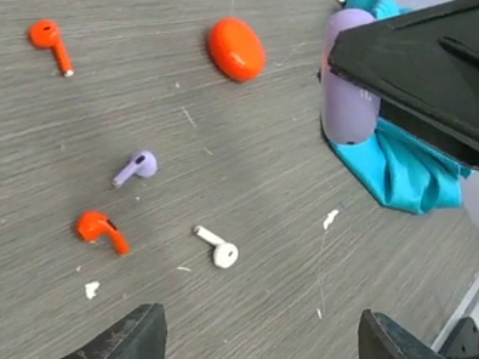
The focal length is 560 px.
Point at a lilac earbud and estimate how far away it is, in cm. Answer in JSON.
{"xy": [142, 166], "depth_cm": 33.3}
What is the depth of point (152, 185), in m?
0.347
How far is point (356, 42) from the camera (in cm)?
18.2
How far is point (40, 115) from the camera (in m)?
0.307
